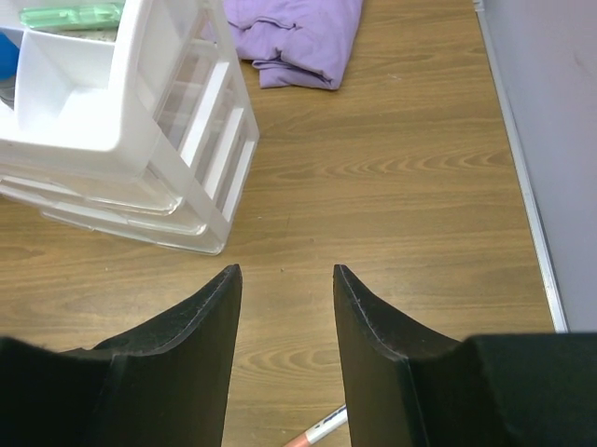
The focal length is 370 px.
- How far would the fingers have to move in a straight line to touch the purple cloth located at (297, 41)?
a) 40 cm b) 75 cm c) 21 cm
- a
- The green highlighter, left of the hand or right of it?
a) left b) right
- a
- How much more forward travel do the fingers need to be level with the green highlighter?
a) 17 cm b) 9 cm c) 3 cm d) 5 cm
- a
